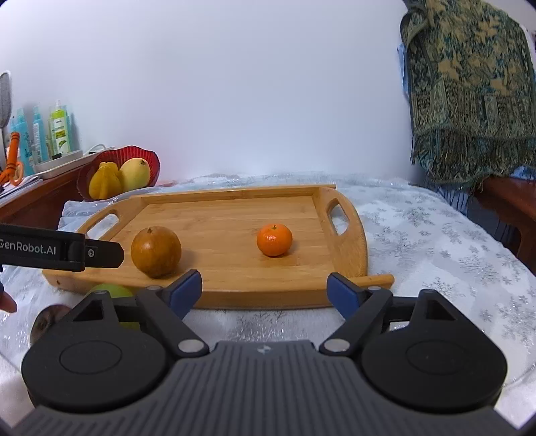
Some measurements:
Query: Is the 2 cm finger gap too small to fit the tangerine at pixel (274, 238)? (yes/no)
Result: yes
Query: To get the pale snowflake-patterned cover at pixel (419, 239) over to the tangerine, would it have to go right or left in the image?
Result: left
